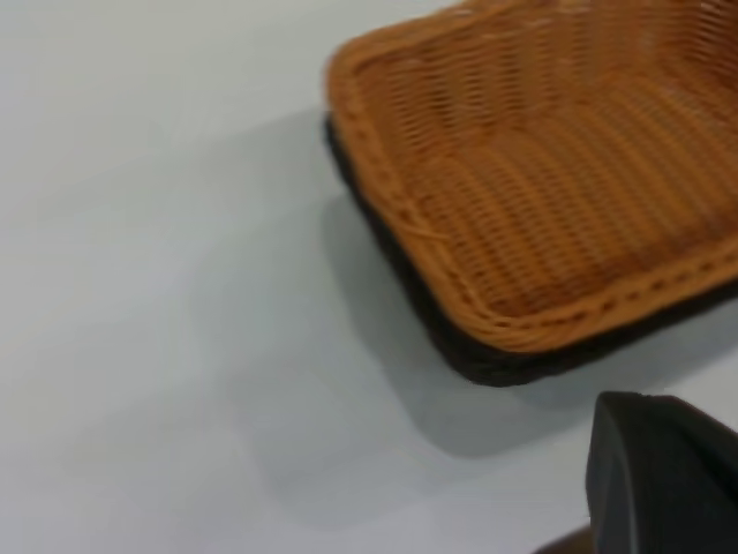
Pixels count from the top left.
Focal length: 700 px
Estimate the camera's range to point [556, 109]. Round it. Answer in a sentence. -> The estimated depth of point [556, 109] from the camera is 0.47 m.
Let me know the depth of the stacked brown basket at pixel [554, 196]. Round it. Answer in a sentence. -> From the viewpoint of this photo, the stacked brown basket at pixel [554, 196] is 0.43 m away.
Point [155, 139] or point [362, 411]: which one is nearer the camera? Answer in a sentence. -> Weighing point [155, 139] against point [362, 411] for camera distance, the nearer is point [362, 411].
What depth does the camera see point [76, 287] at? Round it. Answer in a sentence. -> Point [76, 287] has a depth from the camera of 0.48 m.
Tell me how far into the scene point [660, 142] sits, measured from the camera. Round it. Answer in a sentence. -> The camera sees point [660, 142] at a depth of 0.45 m.
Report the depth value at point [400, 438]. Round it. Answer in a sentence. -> Along the camera's viewing axis, point [400, 438] is 0.43 m out.
